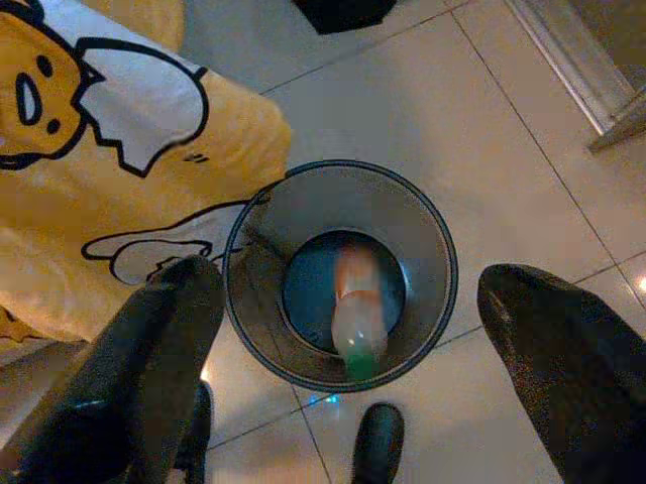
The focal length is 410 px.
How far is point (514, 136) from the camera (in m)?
0.724
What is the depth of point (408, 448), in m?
0.607
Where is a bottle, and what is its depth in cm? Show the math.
Pixel: (359, 335)
Opposite edges: (334, 313), (382, 313)
Size in pixels = 382 - 334 = 48 px
Actual size ≈ 6.2 cm
Depth = focal length × actual size / size in pixels = 410 × 6.2 / 48 = 53.0 cm
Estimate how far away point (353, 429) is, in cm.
61.5
